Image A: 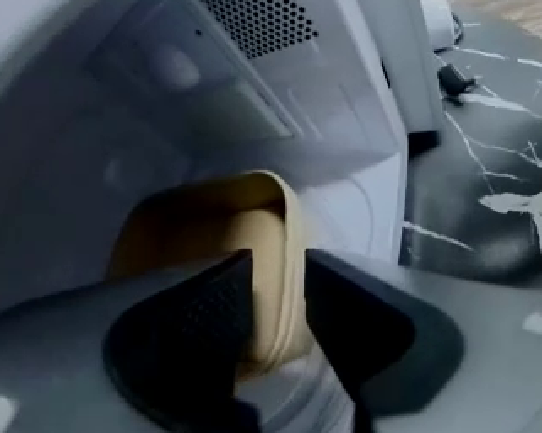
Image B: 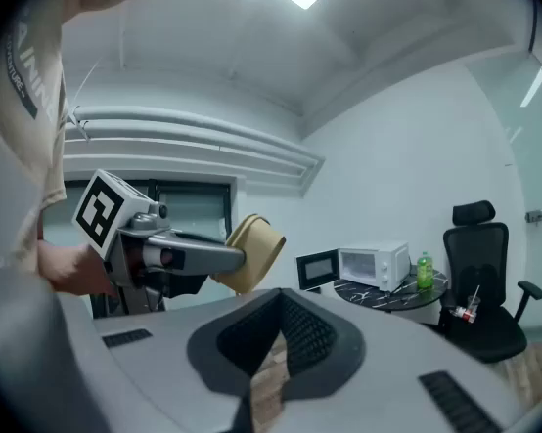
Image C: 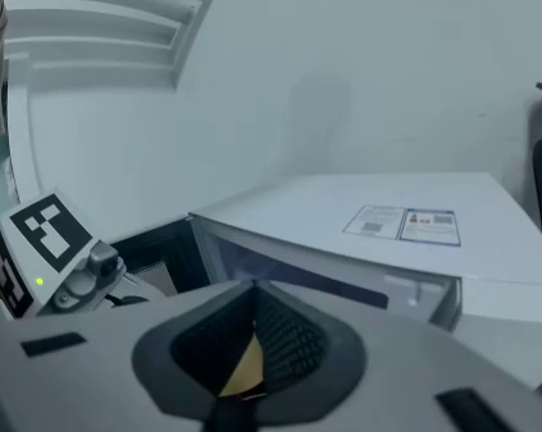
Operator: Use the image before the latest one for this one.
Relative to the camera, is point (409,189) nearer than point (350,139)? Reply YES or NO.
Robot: YES.
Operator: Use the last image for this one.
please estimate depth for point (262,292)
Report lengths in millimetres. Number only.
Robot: 106
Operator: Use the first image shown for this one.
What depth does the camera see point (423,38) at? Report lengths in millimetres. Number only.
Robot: 111
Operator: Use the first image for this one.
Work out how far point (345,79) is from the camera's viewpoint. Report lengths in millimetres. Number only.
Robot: 122
